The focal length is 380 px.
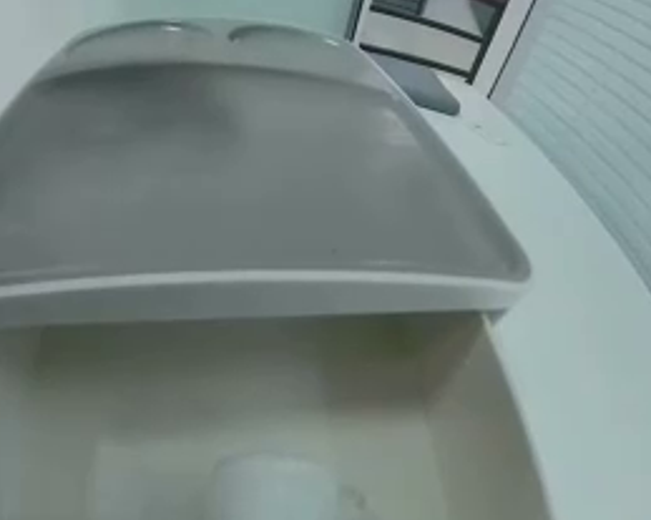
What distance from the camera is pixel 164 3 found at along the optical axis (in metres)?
1.093

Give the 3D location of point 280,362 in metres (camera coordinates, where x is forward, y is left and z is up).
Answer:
(0.159, 0.019, -0.044)

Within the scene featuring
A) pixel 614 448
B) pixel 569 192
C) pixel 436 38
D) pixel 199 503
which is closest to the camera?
pixel 199 503

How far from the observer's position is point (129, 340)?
0.147 meters

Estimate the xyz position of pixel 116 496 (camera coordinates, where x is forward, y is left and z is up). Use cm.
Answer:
(10.4, 7.4, -8.2)

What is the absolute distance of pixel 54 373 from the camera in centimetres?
12.7

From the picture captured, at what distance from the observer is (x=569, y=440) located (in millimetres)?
178

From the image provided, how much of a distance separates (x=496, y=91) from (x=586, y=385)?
0.537 meters

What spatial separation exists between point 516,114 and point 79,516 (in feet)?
2.228

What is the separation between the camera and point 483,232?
0.140m

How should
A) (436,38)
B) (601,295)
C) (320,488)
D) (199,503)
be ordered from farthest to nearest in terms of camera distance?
(436,38) > (601,295) > (199,503) > (320,488)

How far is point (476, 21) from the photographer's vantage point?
1.727 meters

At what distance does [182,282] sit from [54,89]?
137 millimetres

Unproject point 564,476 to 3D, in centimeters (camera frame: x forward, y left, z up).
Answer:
(16.2, -12.8, -10.4)

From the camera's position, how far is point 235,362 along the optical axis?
15.4 cm

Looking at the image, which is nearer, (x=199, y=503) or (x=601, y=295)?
(x=199, y=503)

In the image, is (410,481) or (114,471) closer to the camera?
(114,471)

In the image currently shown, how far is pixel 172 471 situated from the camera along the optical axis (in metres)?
0.116

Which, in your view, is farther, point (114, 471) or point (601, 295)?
point (601, 295)

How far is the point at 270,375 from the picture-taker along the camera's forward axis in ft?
0.504

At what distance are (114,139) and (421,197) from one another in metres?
0.114

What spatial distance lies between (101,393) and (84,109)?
0.119m

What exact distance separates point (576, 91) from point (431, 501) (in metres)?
0.537
